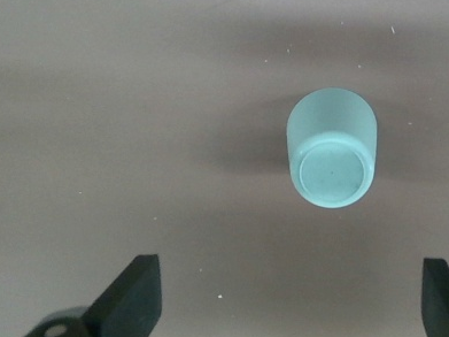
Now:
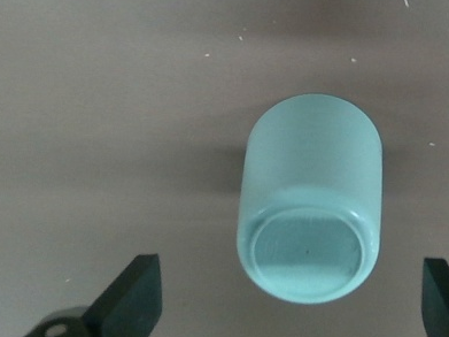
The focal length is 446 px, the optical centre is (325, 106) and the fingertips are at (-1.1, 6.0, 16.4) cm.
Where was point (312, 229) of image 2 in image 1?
[335, 159]
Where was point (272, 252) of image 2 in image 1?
[311, 172]
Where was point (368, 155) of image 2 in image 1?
[368, 124]
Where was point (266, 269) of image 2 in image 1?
[307, 184]
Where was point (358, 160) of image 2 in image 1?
[362, 124]
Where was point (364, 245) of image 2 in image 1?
[365, 167]
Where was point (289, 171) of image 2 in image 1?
[320, 126]
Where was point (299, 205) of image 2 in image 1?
[327, 143]
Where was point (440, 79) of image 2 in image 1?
[415, 81]
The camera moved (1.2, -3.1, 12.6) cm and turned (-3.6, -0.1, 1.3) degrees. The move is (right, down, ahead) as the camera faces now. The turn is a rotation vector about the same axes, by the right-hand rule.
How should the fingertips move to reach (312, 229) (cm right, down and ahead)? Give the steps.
Match in image 1: (335, 159)
Lens distortion: small
Corrected for the turn = (335, 159) rotated by (3.6, 0.1, -1.3) degrees = (337, 131)
Disparity in y = 131 − 229 = -98 px
Pixels from centre = 131 − 106 = 25 px
Depth = (focal length × move down − pixels from centre × move ahead) / disparity = (446 × (-3.1) − 25 × 12.6) / (-98) = (-1382.6 − 315) / (-98) = -1697.6 / (-98) = 17.3 cm
Right of the camera = (x − centre x) × depth / focal length = (312 − 325) × 17.3 / 446 = -0.5 cm
Down from the camera = (y − centre y) × depth / focal length = (229 − 106) × 17.3 / 446 = 4.8 cm
Offset = (right, down, depth) − fingertips = (-0.5, 4.8, 17.3) − (-1.1, 6.0, 16.4) = (0.6, -1.2, 0.9) cm
Between the fingers? maybe
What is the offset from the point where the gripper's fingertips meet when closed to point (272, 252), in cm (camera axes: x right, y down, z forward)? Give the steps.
Match in image 1: (311, 172)
Lens distortion: small
Corrected for the turn = (311, 172) rotated by (3.6, 0.1, -1.3) degrees = (313, 144)
Disparity in y = 144 − 252 = -108 px
Pixels from centre = 144 − 106 = 38 px
Depth = (focal length × move down − pixels from centre × move ahead) / disparity = (446 × (-3.1) − 38 × 12.6) / (-108) = (-1382.6 − 478.8) / (-108) = -1861.4 / (-108) = 17.2 cm
Right of the camera = (x − centre x) × depth / focal length = (272 − 325) × 17.2 / 446 = -2.0 cm
Down from the camera = (y − centre y) × depth / focal length = (252 − 106) × 17.2 / 446 = 5.6 cm
Offset = (right, down, depth) − fingertips = (-2.0, 5.6, 17.2) − (-1.1, 6.0, 16.4) = (-0.9, -0.4, 0.8) cm
Between the fingers? maybe
